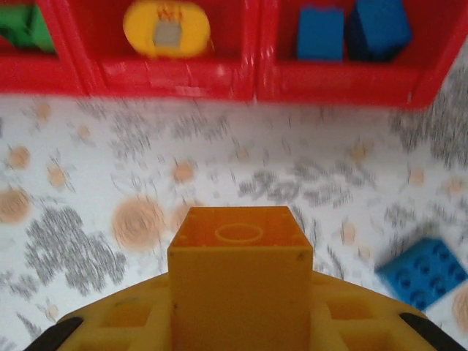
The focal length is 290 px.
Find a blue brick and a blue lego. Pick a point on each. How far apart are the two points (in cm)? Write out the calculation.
Blue brick: pixel (426, 270), depth ~ 18.9 cm
Blue lego: pixel (320, 40), depth ~ 19.9 cm
Difference in the image plane ~ 17.3 cm
Depth difference = 19.9 - 18.9 = 1.0 cm
Total distance = sqrt(difference in the image plane**2 + depth difference**2) = sqrt(17.3**2 + 1.0**2) = 17.3 cm
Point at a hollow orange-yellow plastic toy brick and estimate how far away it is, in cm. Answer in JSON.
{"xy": [241, 288], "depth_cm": 5.9}
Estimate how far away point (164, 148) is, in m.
0.230
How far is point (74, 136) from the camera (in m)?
0.234
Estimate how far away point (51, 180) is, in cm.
23.0
